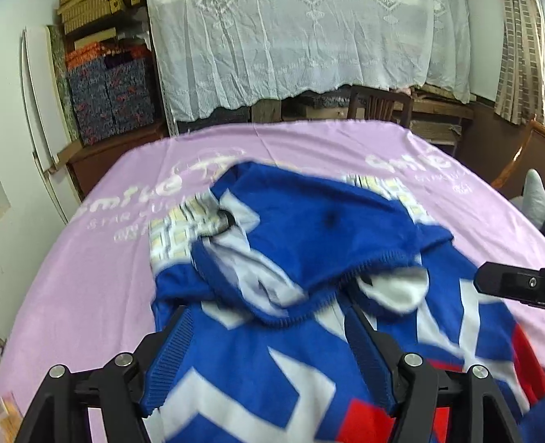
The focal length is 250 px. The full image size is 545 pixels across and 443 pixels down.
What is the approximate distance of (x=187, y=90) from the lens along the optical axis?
998 millimetres

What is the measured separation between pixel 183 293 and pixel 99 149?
129.3 cm

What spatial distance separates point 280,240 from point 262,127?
0.476 m

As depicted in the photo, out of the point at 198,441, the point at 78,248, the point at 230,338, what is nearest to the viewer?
the point at 198,441

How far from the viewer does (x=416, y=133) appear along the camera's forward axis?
124.3 centimetres

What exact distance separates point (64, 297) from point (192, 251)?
0.596ft

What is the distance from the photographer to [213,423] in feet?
0.406

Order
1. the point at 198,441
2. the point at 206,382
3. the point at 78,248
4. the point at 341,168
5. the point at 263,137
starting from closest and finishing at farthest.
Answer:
the point at 198,441 → the point at 206,382 → the point at 78,248 → the point at 341,168 → the point at 263,137

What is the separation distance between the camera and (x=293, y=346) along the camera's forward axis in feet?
0.574

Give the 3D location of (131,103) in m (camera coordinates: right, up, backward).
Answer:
(-0.753, 0.656, -1.107)

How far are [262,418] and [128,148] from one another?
1.322 metres

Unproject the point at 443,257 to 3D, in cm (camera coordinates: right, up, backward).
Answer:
(19.4, -3.6, -23.6)

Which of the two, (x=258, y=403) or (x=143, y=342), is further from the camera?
(x=258, y=403)

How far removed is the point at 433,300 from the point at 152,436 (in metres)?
0.261

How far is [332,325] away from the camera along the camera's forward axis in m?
0.188

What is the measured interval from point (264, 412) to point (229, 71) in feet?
3.911

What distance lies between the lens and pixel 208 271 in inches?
8.21

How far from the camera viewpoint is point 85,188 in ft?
3.782

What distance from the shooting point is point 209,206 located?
0.316 metres

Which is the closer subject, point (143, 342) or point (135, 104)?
point (143, 342)

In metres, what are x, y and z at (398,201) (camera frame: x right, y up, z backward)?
(0.164, 0.029, -0.301)

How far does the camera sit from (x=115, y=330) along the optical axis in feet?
0.613

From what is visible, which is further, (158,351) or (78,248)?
(78,248)
